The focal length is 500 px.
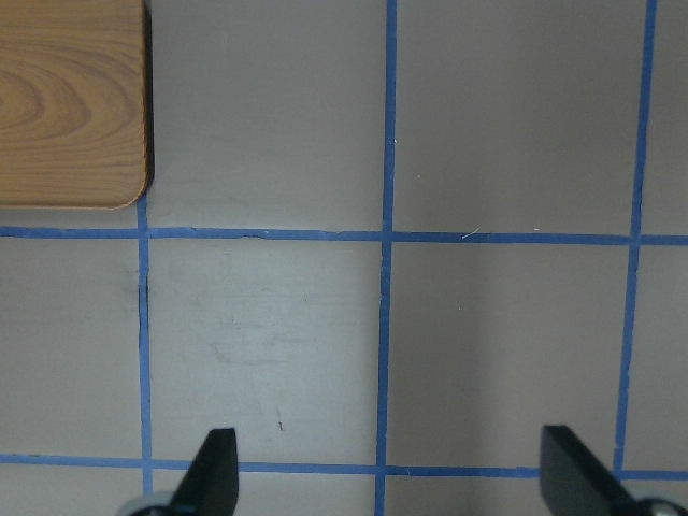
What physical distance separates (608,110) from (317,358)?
0.371 metres

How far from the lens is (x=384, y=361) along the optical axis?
499 mm

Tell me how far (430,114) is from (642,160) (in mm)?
209

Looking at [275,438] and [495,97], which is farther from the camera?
[275,438]

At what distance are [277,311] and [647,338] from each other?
36.8cm

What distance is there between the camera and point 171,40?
0.476m

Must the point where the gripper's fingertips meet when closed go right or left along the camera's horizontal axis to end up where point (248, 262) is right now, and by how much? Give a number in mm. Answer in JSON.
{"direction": "left", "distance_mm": 111}

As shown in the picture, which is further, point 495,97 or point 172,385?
point 172,385

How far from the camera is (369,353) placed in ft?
1.634

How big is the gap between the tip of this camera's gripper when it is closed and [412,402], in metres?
0.357

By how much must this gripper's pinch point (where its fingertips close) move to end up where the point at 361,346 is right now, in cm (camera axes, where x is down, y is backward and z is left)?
(3.1, -33.7, -0.1)

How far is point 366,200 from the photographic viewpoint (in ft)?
1.593

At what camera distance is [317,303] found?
1.624 ft

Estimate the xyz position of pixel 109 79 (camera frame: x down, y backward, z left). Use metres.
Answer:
(-0.171, -0.477, 0.230)

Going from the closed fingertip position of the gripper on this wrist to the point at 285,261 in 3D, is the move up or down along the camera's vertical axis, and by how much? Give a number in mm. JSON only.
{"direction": "up", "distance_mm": 54}

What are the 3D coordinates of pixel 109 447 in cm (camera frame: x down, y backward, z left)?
(19.7, -51.2, 24.7)

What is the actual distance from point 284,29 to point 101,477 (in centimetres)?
48.9

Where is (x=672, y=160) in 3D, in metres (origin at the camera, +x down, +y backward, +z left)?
(-0.093, -0.477, -0.311)

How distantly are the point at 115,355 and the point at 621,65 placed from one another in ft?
1.873

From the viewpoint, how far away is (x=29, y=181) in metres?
0.487

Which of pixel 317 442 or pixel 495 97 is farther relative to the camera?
pixel 317 442

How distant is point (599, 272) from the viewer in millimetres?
487

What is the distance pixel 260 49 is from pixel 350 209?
0.174 metres

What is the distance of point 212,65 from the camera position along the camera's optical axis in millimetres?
477

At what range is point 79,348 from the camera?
50.4cm
